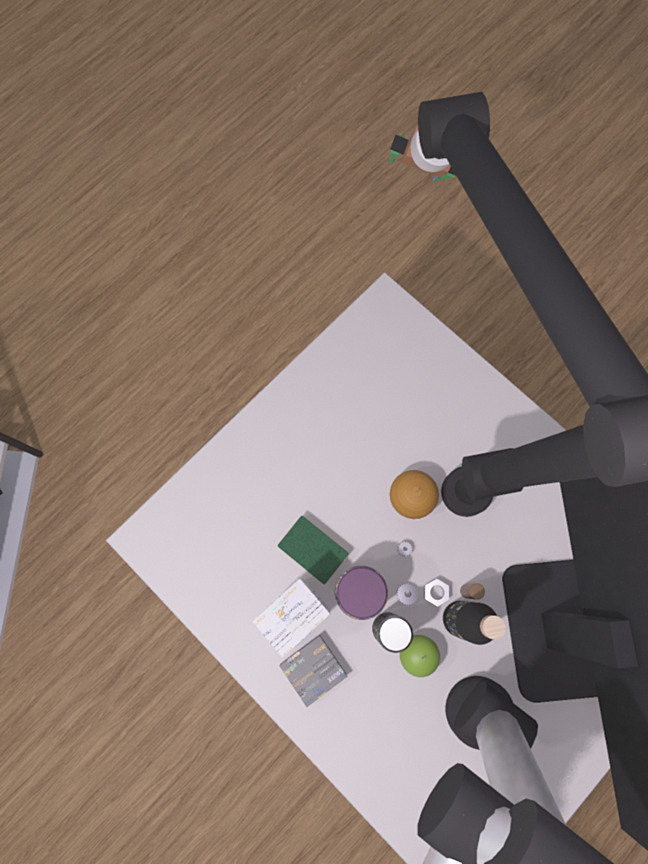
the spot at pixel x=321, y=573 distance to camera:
107.3 cm
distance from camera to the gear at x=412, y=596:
108.1 cm
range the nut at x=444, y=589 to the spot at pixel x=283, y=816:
88.7 cm
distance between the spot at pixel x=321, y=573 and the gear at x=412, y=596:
15.7 cm
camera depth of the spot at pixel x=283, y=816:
156.8 cm
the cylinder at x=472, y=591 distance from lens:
101.8 cm
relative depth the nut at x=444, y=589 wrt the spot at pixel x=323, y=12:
-104.7 cm
